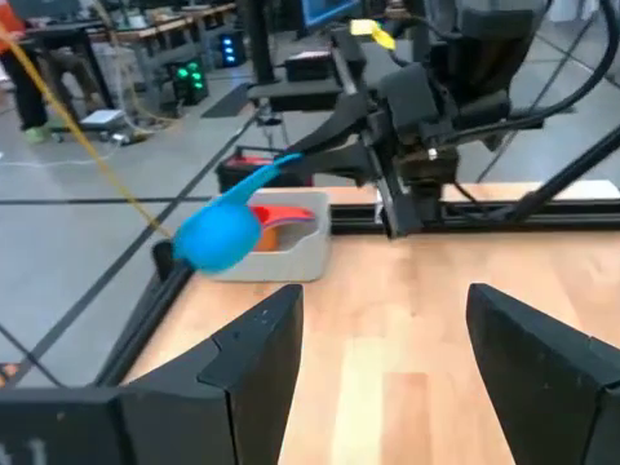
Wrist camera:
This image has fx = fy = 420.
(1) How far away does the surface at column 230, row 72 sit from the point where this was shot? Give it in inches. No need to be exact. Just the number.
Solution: 228
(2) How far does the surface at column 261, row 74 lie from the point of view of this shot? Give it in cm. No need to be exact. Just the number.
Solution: 106
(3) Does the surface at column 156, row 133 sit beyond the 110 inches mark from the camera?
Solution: yes
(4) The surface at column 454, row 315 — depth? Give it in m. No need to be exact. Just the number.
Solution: 0.51
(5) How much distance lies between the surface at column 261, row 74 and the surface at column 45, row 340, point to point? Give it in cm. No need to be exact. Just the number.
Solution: 150
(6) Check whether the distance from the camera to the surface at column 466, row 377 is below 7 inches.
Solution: no
